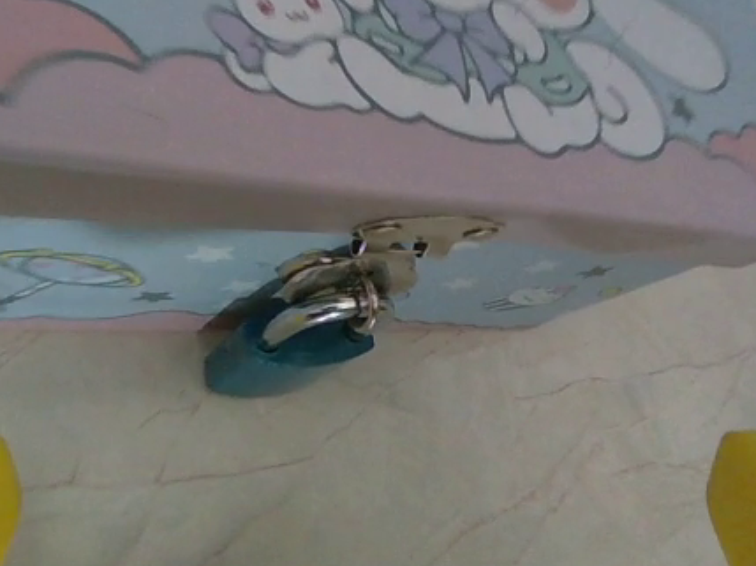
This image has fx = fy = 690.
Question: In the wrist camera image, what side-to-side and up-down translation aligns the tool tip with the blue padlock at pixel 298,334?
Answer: Left 1.0 cm, up 0.3 cm.

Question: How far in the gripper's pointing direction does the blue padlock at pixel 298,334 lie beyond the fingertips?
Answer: 2.6 cm.

